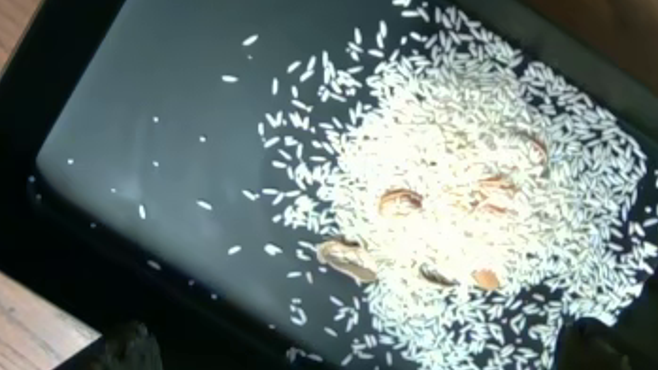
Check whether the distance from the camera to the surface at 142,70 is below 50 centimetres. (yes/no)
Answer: yes
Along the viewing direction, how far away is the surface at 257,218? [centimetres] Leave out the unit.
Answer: 26.4
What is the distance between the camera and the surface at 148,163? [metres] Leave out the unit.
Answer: 0.263
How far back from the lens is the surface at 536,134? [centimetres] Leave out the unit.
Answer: 24.8
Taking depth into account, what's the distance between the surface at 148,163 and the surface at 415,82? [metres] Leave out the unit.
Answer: 0.118
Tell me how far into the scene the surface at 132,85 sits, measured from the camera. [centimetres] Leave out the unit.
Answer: 25.6
